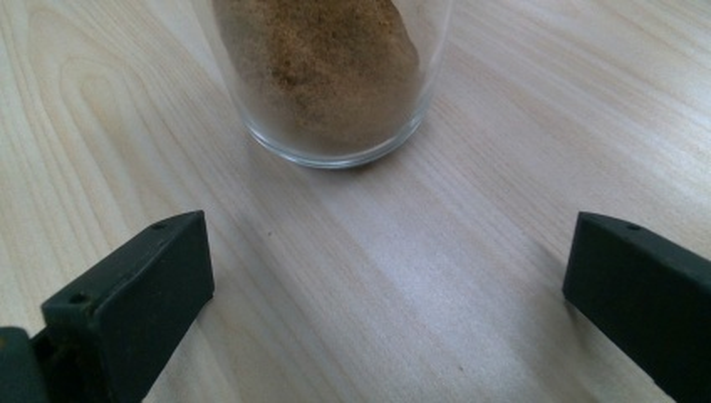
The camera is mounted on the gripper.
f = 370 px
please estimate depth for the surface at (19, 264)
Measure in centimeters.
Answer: ~13.5 centimeters
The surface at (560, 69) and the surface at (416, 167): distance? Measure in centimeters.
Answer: ~9.2 centimeters
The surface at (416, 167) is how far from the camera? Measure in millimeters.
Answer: ~152 millimeters
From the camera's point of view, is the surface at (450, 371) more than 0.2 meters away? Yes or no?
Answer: no
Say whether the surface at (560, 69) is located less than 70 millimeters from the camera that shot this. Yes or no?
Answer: no
